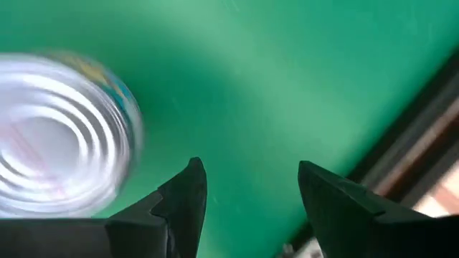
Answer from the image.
| the silver-lidded tin located at <61, 136> side relative to gripper (left/right) | left |
